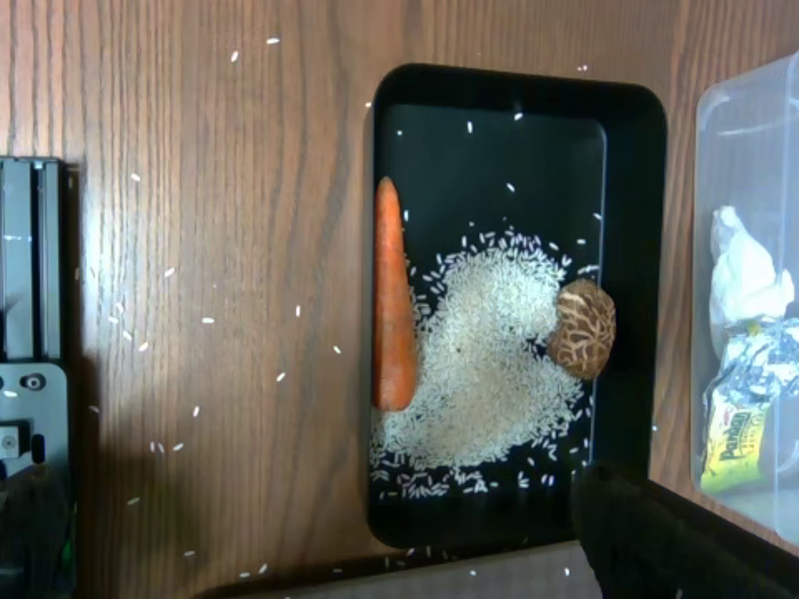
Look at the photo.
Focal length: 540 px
Check: the carrot lies to the left of the end effector? (Y/N) N.
lateral/vertical alignment correction for the shallow black rectangular tray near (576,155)
Use cm. Leave out the unit. Count right and up as positive. [16.7, 0.3]
Robot, how far forward along the gripper's pointing direction is the shallow black rectangular tray from your fingertips in cm? Leave out the unit. 28.7
